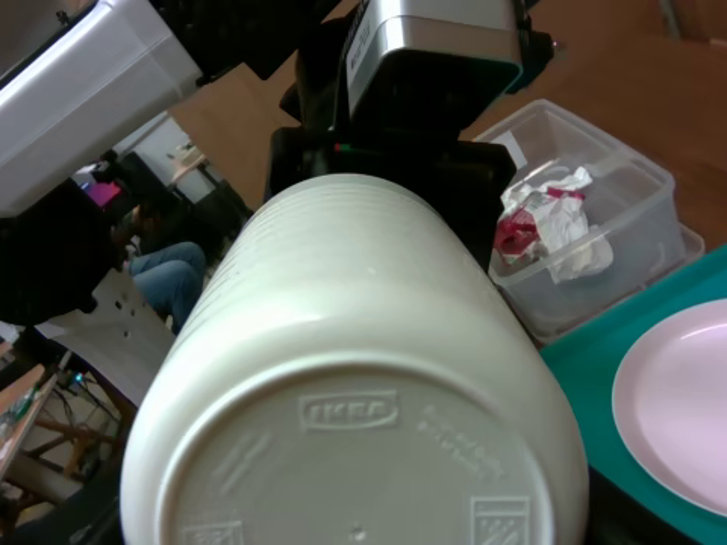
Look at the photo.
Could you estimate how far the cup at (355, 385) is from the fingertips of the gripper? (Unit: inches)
1.2
